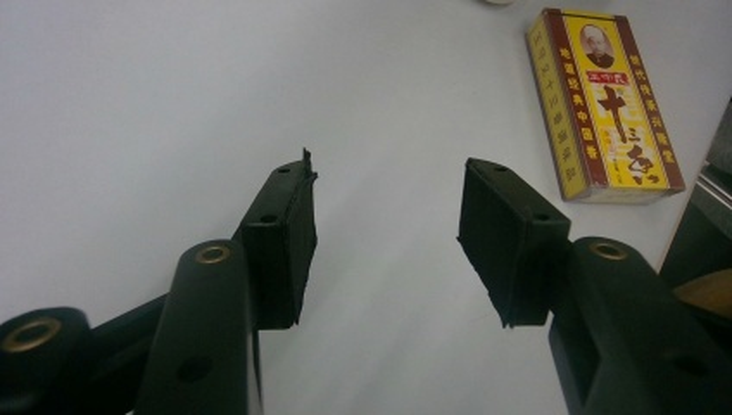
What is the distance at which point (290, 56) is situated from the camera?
8.44 inches

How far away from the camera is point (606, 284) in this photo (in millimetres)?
65

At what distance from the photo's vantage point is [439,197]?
0.653ft

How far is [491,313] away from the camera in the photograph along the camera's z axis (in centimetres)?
18.2

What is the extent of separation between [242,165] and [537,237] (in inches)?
5.85

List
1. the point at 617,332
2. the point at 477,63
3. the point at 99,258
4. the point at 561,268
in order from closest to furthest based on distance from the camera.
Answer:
the point at 617,332
the point at 561,268
the point at 99,258
the point at 477,63

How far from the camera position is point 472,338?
17.6 centimetres

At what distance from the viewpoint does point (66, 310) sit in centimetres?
6.3

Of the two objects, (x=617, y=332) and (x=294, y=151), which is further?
(x=294, y=151)

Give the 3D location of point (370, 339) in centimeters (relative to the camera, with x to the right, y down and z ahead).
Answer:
(0.2, 5.9, 16.8)

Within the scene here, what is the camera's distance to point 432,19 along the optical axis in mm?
243

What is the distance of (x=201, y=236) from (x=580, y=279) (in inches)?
6.07

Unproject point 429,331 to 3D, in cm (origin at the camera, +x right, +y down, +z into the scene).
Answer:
(2.9, 5.7, 17.4)

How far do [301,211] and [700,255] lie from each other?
1.251 ft

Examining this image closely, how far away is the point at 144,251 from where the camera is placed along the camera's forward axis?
0.540ft

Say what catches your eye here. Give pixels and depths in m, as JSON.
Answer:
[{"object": "box", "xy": [612, 104], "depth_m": 0.211}]

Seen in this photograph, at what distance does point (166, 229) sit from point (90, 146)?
0.186 ft

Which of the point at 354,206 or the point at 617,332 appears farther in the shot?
the point at 354,206
